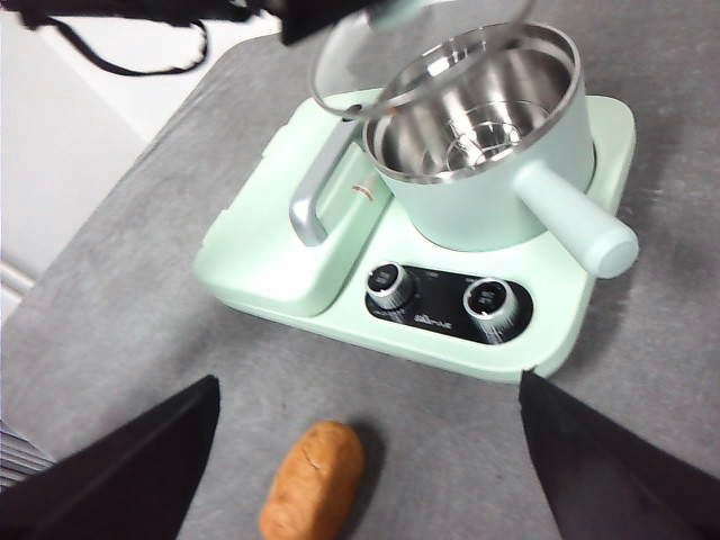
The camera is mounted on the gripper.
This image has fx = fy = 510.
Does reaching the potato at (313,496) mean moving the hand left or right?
The side of the gripper that the potato at (313,496) is on is the left.
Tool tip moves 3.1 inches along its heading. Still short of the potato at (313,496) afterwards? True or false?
true
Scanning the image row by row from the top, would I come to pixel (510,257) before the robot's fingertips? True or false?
True.
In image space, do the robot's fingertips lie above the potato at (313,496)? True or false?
True.
